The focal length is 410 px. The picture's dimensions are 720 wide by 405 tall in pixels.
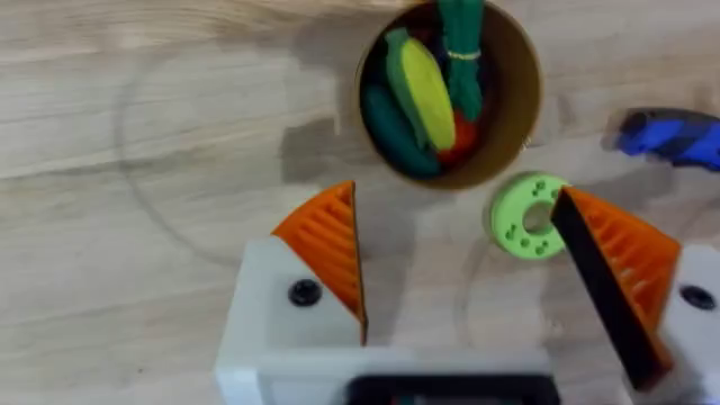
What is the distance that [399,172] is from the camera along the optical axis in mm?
341

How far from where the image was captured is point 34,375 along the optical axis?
0.39 metres

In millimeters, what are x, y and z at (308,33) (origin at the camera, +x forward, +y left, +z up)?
(381, 45, 161)

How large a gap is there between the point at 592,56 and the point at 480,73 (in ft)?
0.52

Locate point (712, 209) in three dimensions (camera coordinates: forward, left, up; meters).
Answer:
(0.456, -0.396, -0.003)

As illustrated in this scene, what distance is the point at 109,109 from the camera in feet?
1.21

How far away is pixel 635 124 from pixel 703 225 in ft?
0.52

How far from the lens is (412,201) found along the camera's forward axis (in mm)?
412

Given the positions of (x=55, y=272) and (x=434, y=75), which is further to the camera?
(x=55, y=272)

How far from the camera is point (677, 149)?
392mm

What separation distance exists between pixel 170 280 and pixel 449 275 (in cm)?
27.7

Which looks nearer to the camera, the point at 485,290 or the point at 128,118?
the point at 128,118

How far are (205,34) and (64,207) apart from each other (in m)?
0.20

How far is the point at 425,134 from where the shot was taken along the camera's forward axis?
0.33 meters

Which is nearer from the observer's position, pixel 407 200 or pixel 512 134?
pixel 512 134

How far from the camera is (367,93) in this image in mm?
327

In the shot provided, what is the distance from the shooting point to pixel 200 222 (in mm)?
390
